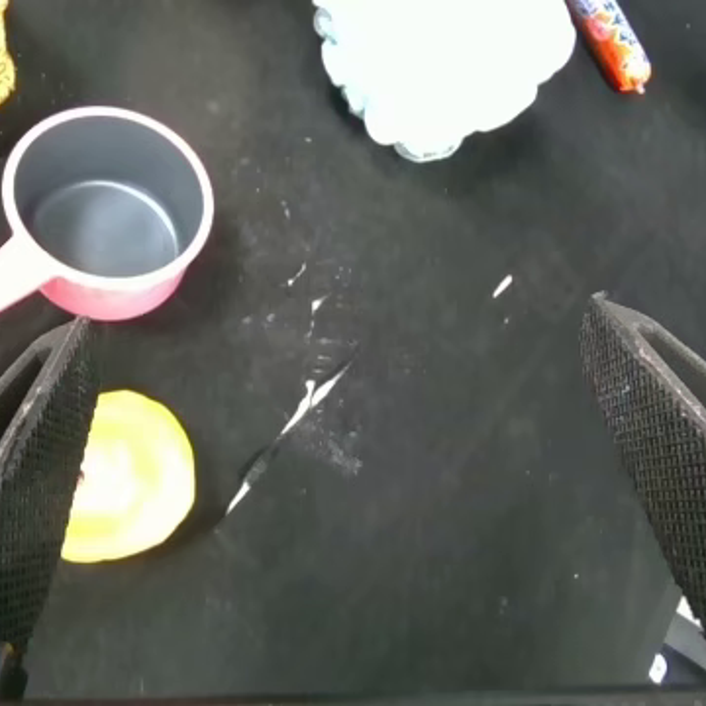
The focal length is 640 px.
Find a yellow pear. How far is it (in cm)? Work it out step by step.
Location: (134, 477)
Edges: (120, 557), (157, 401)
Size in pixels = √((157 - 120)² + (557 - 401)²) = 160 px
True size ≈ 6.2 cm
Depth = focal length · true size / size in pixels = 640 · 6.2 / 160 = 24.8 cm
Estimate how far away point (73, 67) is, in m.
0.35
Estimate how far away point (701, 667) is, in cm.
37.9
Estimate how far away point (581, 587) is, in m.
0.35
